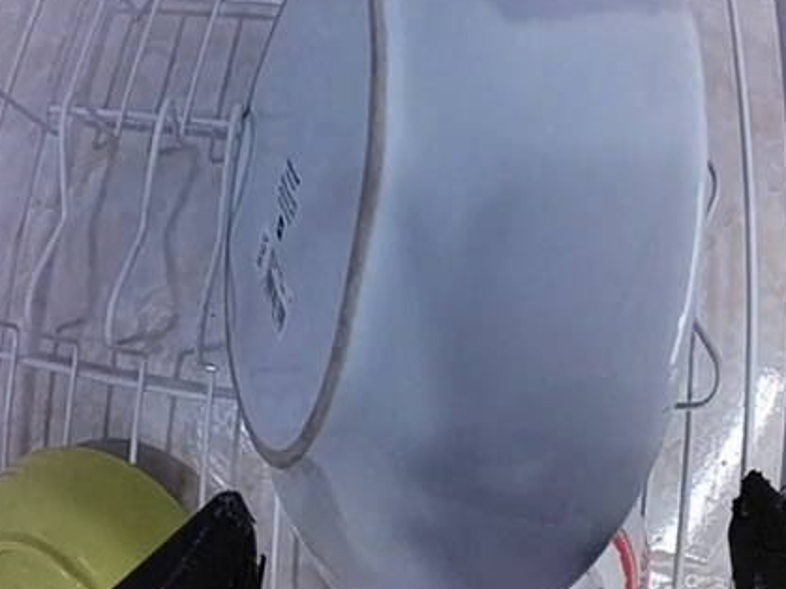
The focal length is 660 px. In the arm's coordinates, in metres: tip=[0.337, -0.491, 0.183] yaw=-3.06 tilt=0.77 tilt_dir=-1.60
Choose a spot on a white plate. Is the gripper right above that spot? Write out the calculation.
White plate: pixel (501, 216)
Going straight down, the gripper lands at: (492, 526)
Error right in the image ≈ 0.000 m
Error up in the image ≈ 0.043 m
Image right, in the arm's axes = (cos(yaw), sin(yaw)) = (cos(-3.06), sin(-3.06)) = (-0.997, -0.082)
Image up, in the arm's axes = (-sin(yaw), cos(yaw)) = (0.082, -0.997)
Move = error right × image right + error up × image up = 0.000 × (-0.997, -0.082) + 0.043 × (0.082, -0.997) = (0.004, -0.043) m
Target = tip + move = (0.337, -0.491) + (0.004, -0.043) = (0.341, -0.534) m
Length of the move = √(0.004² + (-0.043)²) = 0.043 m
Lined up (within 0.02 m)? 0.043 ≥ 0.02, so no
